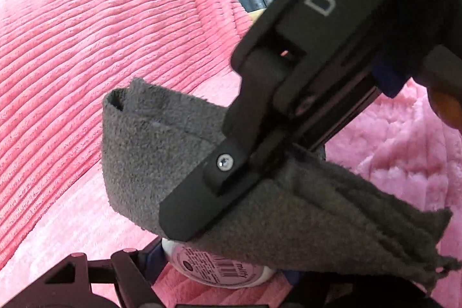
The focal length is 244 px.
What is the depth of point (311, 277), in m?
0.08
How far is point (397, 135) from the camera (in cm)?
19.4
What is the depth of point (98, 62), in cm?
36.8
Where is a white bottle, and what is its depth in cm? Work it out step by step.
Pixel: (222, 271)
Opposite edges: (165, 256), (262, 283)
Size in the image = sqrt((262 - 165)**2 + (283 - 256)**2) = 101 px
Real size ~ 5.3 cm
Distance = focal length * real size / size in the image = 244 * 5.3 / 101 = 12.8 cm
